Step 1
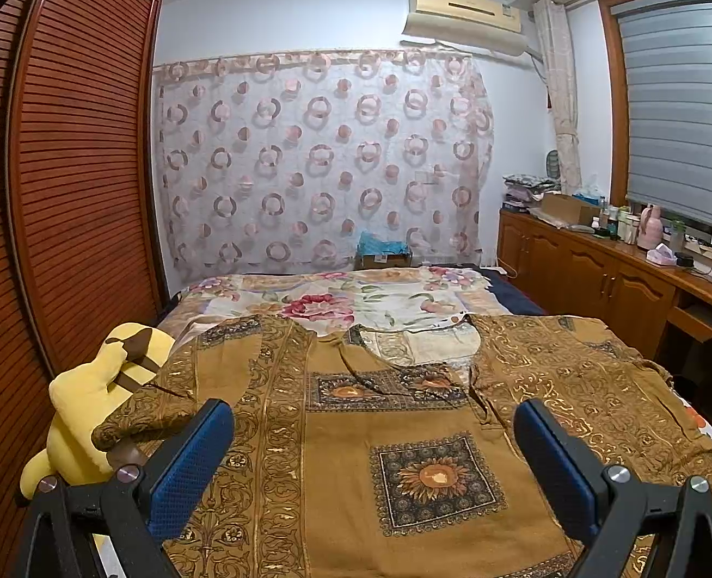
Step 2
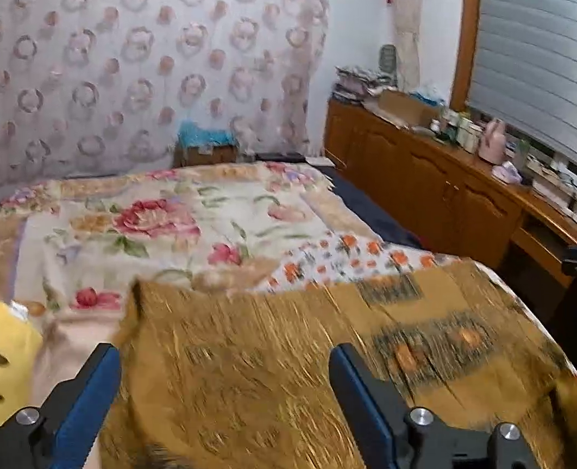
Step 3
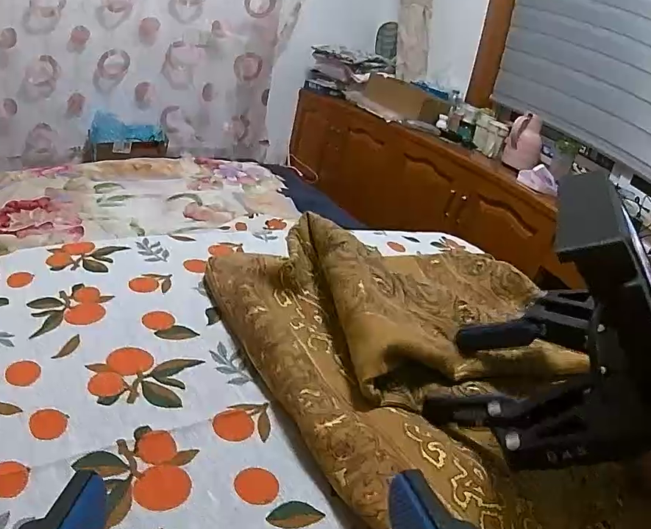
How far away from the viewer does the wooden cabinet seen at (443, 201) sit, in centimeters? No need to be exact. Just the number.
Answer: 162
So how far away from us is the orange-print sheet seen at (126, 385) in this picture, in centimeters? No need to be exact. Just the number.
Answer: 21
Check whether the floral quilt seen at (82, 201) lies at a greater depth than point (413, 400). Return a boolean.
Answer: True
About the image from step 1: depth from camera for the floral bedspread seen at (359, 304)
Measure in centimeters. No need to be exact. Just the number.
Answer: 122
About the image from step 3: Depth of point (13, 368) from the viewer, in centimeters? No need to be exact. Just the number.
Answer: 20
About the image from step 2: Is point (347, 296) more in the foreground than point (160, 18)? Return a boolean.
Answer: True
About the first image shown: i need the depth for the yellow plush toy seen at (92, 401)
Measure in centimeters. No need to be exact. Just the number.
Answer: 38
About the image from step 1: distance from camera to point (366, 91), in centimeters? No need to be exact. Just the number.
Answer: 184
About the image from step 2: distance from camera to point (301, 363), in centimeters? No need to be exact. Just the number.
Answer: 28
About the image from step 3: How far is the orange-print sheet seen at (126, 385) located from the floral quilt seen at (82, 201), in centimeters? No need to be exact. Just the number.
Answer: 94
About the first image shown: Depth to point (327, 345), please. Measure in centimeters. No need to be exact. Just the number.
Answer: 44
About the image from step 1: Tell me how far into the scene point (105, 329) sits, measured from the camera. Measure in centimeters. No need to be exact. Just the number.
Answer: 80
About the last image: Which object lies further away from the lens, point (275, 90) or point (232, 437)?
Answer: point (275, 90)
